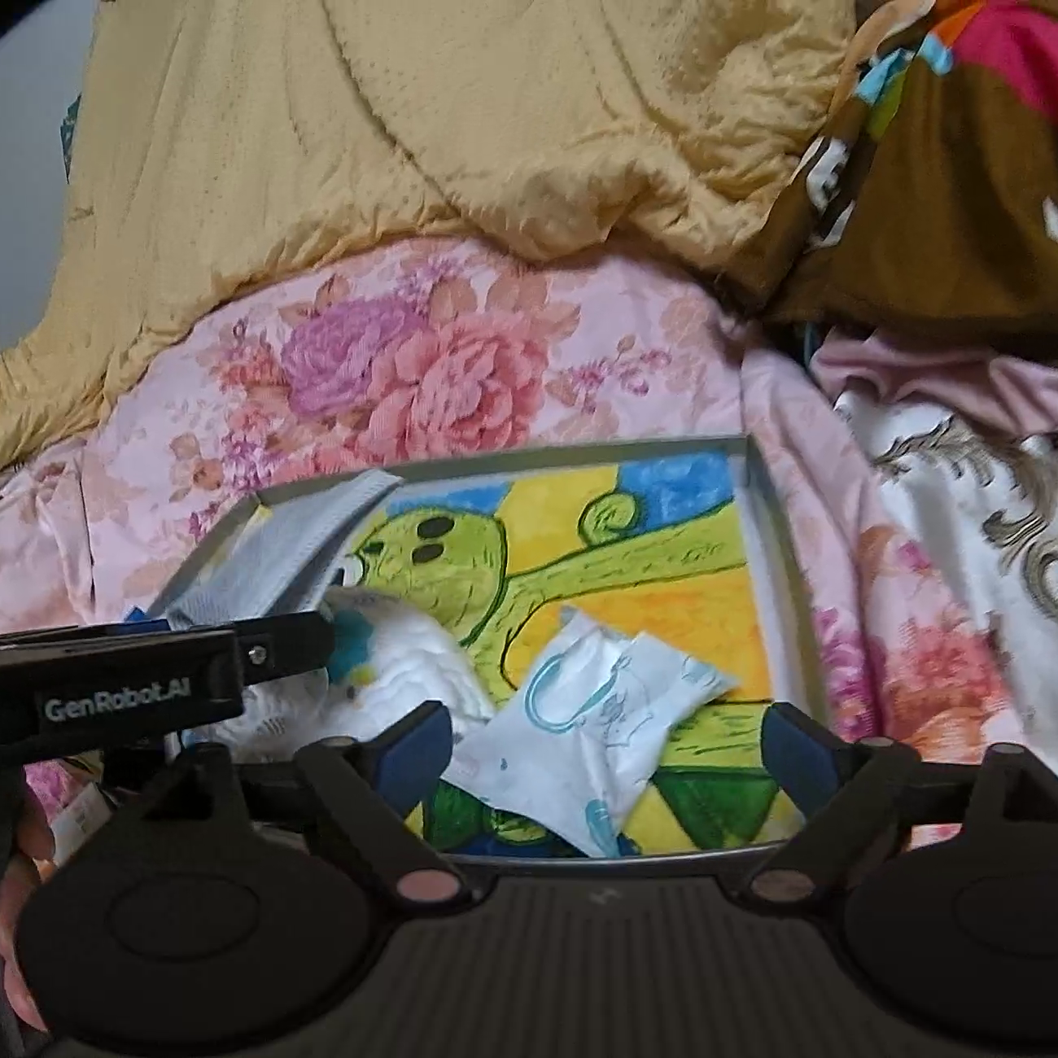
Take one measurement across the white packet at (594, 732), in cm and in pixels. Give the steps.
Physical size ~ 5.2 cm
Opposite edges: (523, 684), (653, 773)
Apparent size = sqrt((653 - 523)**2 + (773 - 684)**2) = 158 px
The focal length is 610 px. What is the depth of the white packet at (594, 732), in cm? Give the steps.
Depth = focal length * physical size / apparent size = 610 * 5.2 / 158 = 20.1 cm
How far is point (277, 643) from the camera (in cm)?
16.2
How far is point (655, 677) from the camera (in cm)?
20.2
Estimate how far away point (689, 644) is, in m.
0.261
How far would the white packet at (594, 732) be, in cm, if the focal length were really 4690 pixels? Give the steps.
Depth = focal length * physical size / apparent size = 4690 * 5.2 / 158 = 154.4 cm
